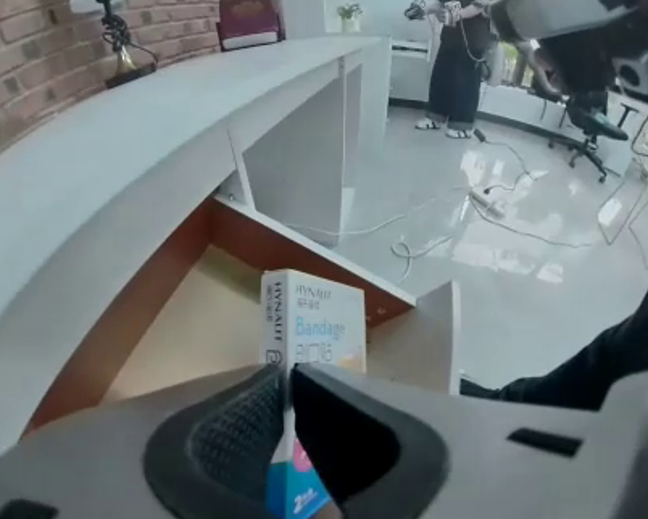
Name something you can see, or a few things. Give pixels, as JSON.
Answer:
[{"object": "big white worktop", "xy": [89, 168]}]

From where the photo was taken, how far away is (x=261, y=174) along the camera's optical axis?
2.762ft

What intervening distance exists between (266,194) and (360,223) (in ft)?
1.471

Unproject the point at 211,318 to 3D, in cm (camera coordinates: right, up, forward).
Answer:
(-13.9, -7.7, 28.2)

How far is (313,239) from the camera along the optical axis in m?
1.028

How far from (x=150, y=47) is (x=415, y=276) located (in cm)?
121.0

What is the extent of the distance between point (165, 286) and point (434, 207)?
1255mm

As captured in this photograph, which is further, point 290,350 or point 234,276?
point 234,276

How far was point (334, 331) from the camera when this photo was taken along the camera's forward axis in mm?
134

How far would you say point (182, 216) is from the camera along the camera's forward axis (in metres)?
0.173

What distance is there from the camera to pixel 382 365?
0.300m

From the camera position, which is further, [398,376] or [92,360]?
[398,376]

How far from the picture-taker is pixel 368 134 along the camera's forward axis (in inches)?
57.35

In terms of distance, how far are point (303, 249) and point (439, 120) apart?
2162mm

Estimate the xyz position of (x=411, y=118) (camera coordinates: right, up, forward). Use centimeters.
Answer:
(84.7, 127.9, 201.6)

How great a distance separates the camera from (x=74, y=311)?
9.5 cm

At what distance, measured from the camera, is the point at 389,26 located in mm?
1748

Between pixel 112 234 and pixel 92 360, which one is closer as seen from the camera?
pixel 112 234
